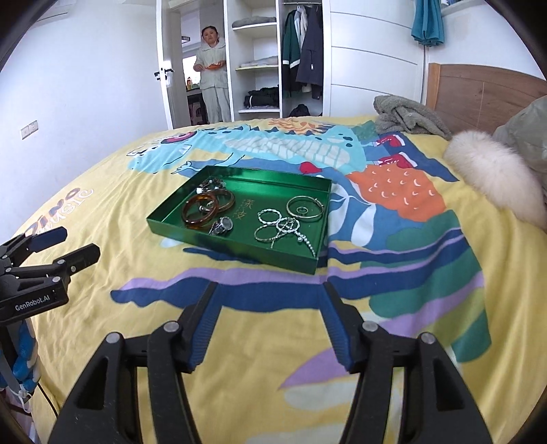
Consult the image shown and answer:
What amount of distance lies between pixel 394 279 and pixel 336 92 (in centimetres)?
143.1

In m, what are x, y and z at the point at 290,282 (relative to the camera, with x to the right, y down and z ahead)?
(0.025, 0.068, 0.267)

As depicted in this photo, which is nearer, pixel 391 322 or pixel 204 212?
pixel 391 322

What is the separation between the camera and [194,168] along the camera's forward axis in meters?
0.554

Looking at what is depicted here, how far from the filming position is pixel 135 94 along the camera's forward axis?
1529 millimetres

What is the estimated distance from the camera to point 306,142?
0.661 m

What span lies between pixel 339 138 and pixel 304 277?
2.103 feet

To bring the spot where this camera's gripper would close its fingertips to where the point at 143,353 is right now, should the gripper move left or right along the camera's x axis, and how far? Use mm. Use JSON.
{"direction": "left", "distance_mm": 51}

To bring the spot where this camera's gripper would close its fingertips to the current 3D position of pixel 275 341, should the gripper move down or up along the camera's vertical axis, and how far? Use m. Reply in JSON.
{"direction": "down", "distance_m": 0.088}

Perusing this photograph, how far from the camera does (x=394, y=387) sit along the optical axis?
0.456ft

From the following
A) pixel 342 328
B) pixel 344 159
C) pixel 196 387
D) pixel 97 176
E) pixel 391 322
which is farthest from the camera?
pixel 97 176

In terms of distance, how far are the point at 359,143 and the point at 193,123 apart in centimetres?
362.9

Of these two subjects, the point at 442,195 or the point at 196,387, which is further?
the point at 442,195

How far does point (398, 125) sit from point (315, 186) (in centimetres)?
53.9

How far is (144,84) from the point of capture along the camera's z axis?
5.214ft

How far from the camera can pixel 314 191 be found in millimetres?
430

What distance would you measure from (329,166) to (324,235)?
0.252 m

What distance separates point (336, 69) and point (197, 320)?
5.210 feet

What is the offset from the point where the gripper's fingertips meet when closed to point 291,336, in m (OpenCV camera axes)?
(0.022, 0.083, 0.085)

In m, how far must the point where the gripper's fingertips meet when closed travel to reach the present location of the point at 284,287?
0.140

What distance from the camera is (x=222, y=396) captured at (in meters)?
0.160

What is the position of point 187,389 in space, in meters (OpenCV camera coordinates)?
(-0.088, 0.169, 0.162)

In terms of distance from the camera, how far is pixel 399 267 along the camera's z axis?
0.826 feet

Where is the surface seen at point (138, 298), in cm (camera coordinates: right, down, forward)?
(-19.2, 9.9, 24.8)

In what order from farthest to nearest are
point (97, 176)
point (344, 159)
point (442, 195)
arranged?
point (97, 176) → point (344, 159) → point (442, 195)

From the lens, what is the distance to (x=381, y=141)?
24.19 inches
